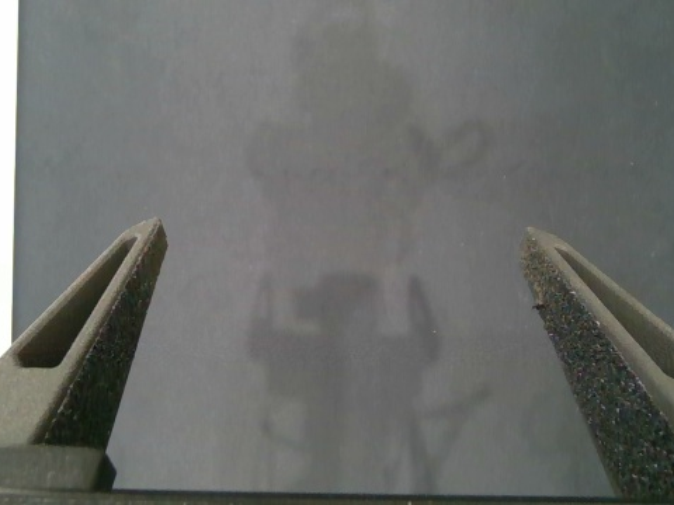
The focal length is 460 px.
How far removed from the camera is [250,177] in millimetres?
341

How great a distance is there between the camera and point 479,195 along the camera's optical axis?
1.110 feet

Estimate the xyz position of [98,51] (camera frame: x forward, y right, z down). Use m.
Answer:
(0.344, -0.188, -0.159)

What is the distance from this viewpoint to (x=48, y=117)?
34.2cm

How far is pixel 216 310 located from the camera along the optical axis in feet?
1.108

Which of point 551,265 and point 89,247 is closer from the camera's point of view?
point 551,265

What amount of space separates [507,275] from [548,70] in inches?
6.01

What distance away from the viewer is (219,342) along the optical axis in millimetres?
337

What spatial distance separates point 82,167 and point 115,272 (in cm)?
29.2

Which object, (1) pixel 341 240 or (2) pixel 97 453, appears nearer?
(2) pixel 97 453

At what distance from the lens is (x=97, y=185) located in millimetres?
340

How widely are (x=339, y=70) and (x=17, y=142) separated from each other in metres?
0.259

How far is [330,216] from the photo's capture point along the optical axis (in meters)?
0.339

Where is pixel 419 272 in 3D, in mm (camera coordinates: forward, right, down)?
(337, 59, 15)

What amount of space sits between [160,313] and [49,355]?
27.1 centimetres

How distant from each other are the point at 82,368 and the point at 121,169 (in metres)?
0.305

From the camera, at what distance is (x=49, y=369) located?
0.239ft

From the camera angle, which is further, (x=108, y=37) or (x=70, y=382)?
(x=108, y=37)

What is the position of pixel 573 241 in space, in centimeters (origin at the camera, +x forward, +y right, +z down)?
(33.7, 16.8, -0.7)

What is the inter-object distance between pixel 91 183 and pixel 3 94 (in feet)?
0.345

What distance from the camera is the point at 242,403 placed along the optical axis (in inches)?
13.21

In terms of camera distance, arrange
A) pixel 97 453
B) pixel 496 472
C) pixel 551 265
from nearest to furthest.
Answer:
pixel 97 453
pixel 551 265
pixel 496 472

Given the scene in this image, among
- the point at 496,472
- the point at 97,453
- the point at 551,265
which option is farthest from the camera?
the point at 496,472
